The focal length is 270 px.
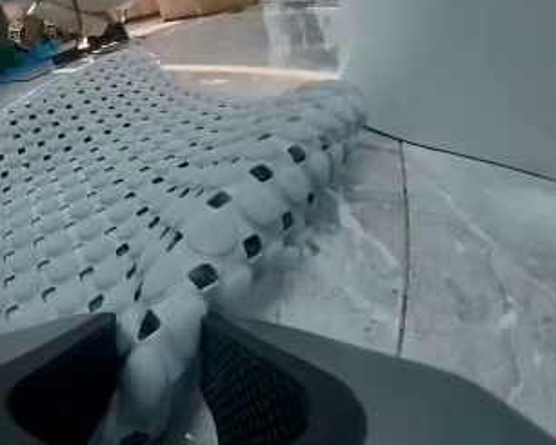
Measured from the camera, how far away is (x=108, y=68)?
33.2cm

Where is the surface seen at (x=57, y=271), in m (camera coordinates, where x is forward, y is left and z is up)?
(0.135, 0.134, -0.037)

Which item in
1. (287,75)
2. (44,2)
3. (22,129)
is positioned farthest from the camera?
(44,2)

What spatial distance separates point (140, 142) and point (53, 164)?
0.101 metres

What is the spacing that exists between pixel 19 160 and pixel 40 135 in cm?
4.6

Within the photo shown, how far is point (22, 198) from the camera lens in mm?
166

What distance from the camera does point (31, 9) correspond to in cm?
57.5

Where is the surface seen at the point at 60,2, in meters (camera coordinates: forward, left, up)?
(0.625, 0.765, 0.876)

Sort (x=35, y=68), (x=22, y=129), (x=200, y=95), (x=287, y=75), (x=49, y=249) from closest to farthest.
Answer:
(x=49, y=249), (x=22, y=129), (x=200, y=95), (x=287, y=75), (x=35, y=68)

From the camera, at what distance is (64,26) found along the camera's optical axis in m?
0.725

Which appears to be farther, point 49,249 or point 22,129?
point 22,129

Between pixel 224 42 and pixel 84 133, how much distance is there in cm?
55.7

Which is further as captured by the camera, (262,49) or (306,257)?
(262,49)

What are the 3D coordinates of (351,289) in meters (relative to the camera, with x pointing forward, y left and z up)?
(0.158, -0.040, -0.036)

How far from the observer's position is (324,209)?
0.201 meters

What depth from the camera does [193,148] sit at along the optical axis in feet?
0.782

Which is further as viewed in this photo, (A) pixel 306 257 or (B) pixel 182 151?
(B) pixel 182 151

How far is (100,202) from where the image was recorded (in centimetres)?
18.2

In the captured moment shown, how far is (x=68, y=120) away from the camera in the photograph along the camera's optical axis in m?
0.256

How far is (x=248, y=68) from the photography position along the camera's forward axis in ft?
1.482

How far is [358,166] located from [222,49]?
0.535 metres

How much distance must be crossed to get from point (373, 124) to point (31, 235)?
32.4 cm

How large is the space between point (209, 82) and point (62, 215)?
1.083ft
